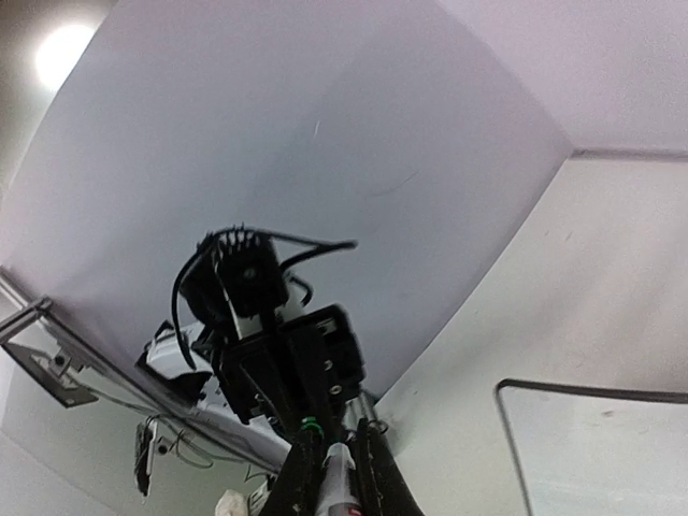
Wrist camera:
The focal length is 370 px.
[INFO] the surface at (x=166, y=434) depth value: 0.79 m
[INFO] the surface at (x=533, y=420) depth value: 0.26 m
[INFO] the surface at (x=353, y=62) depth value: 0.63 m
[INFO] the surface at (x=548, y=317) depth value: 0.52 m
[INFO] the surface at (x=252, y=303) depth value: 0.22 m
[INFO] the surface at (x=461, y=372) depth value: 0.62 m
